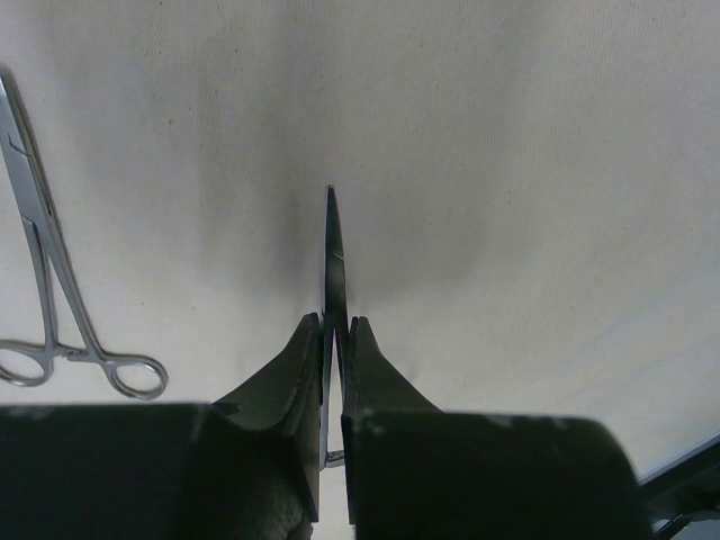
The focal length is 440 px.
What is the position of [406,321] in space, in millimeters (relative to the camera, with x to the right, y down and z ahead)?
(19, 18, 170)

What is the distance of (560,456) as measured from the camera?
31mm

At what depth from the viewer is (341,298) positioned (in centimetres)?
13.9

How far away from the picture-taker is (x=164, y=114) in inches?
4.46

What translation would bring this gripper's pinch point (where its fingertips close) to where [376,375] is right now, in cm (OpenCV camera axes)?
(0.9, 0.4, -5.6)

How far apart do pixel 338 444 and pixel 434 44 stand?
9.5 centimetres

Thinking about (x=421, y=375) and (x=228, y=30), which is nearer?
(x=228, y=30)

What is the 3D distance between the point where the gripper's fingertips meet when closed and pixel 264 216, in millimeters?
44

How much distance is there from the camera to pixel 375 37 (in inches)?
4.03

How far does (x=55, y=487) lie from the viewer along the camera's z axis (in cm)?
3.0

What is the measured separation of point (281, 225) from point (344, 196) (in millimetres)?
22

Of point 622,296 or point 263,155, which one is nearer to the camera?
point 263,155

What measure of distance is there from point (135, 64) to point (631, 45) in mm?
119

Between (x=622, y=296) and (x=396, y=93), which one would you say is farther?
(x=622, y=296)

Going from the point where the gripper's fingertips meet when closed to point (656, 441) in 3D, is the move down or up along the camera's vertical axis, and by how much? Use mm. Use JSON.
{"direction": "down", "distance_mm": 76}

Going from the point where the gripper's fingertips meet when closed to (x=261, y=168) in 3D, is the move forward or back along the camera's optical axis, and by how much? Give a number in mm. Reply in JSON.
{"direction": "back", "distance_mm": 25}

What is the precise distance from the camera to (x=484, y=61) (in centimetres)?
10.6

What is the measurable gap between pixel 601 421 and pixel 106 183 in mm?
245

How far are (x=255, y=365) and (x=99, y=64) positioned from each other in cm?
12.2

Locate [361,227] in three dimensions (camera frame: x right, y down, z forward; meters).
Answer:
(0.001, -0.015, 0.139)

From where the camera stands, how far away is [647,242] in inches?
5.76

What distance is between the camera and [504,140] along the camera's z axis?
0.395ft

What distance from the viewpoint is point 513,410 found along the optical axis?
0.217 metres

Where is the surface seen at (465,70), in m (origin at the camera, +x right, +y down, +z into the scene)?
(0.026, -0.050, 0.108)

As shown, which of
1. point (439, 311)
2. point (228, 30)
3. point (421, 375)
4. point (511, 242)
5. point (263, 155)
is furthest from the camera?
point (421, 375)

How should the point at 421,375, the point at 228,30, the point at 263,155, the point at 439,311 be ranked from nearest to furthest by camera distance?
the point at 228,30 < the point at 263,155 < the point at 439,311 < the point at 421,375

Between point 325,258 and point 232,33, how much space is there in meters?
0.065
